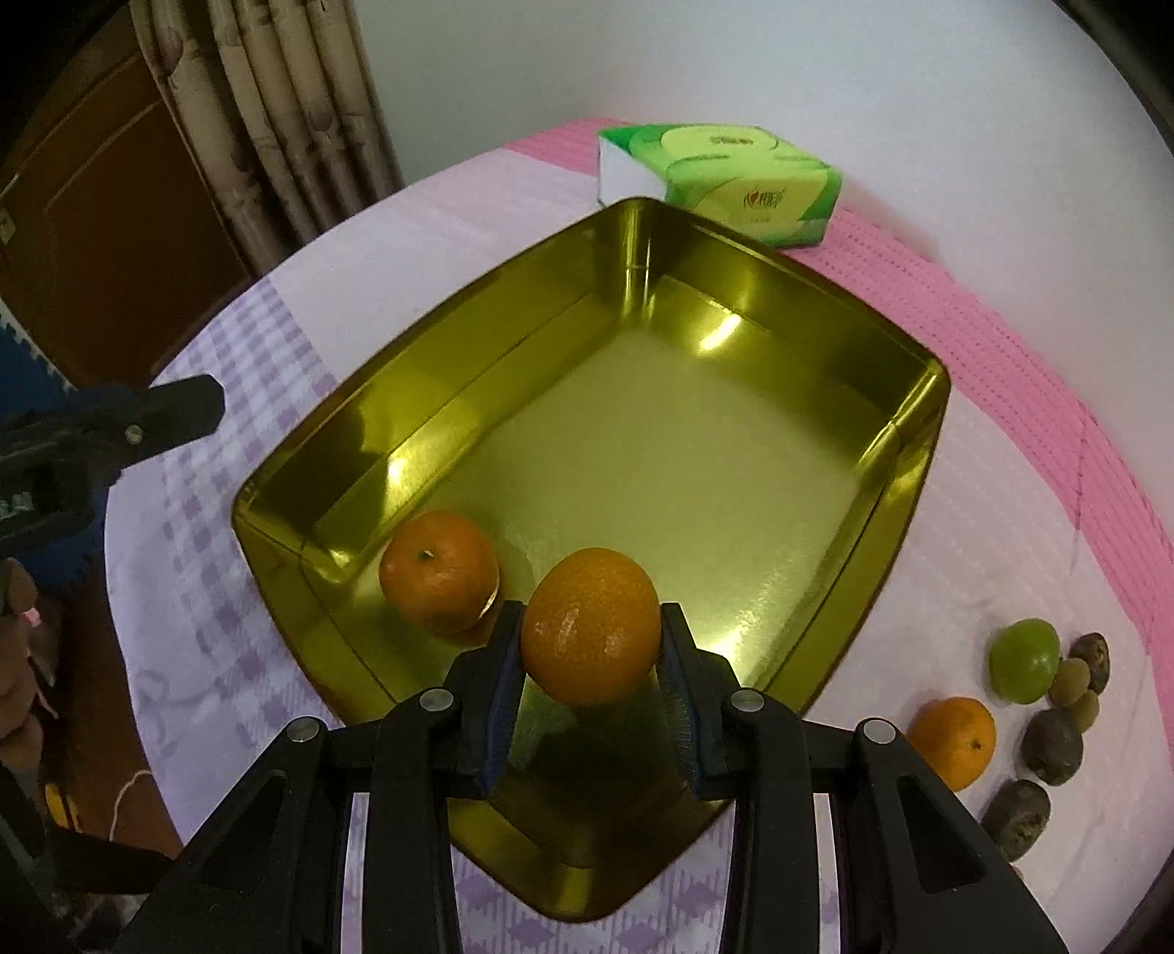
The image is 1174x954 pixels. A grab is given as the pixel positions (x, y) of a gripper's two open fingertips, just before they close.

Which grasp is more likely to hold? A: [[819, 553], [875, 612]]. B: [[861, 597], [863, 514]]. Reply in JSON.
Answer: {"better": "A", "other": "finger_hits_object"}

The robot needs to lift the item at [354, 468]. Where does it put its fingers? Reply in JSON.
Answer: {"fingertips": [[832, 525], [892, 582]]}

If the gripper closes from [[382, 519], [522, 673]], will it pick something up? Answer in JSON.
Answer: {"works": true}

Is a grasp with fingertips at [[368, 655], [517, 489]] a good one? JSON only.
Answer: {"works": false, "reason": "blocked"}

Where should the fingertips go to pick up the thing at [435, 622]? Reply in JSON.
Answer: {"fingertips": [[398, 647], [506, 515]]}

